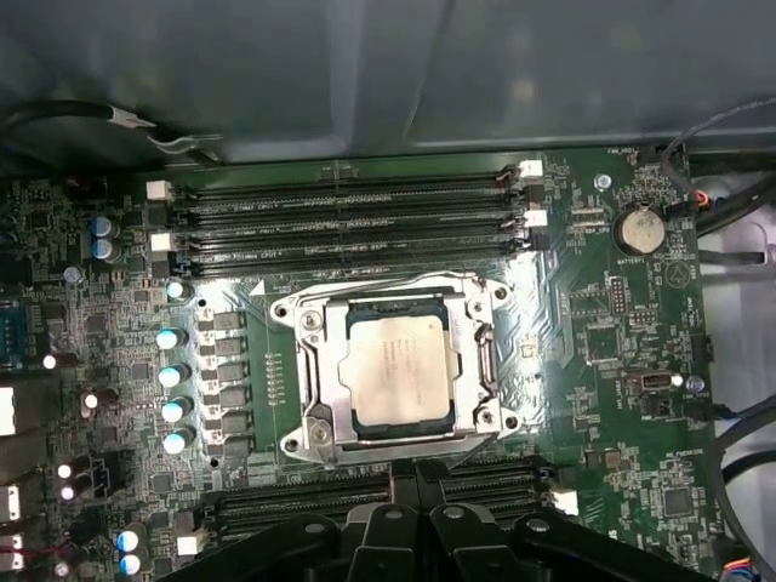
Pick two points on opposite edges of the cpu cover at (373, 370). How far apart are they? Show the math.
Actual size ≈ 8.3 cm
Edges: (297, 377), (495, 359)
Apparent size = √((495 - 297)² + (377 - 359)²) = 199 px
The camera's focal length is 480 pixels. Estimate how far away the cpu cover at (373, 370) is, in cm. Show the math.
Depth = focal length × actual size / apparent size = 480 × 8.3 / 199 = 20.0 cm
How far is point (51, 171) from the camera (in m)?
0.187
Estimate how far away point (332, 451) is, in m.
0.200
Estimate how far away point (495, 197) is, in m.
0.207
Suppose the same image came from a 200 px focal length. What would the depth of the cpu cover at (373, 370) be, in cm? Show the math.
Depth = focal length × actual size / apparent size = 200 × 8.3 / 199 = 8.3 cm
